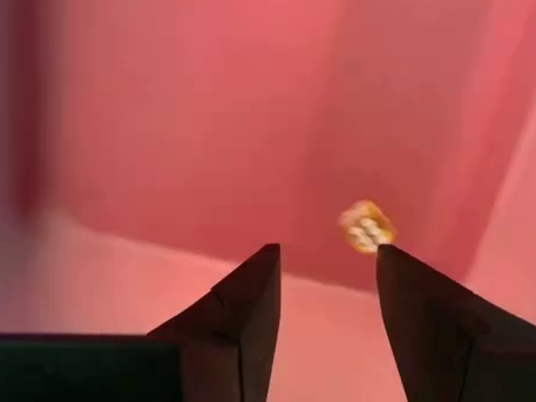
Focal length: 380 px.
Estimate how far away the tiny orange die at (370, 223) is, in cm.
15.7
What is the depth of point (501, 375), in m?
0.052
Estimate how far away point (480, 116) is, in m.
0.144
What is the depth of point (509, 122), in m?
0.143
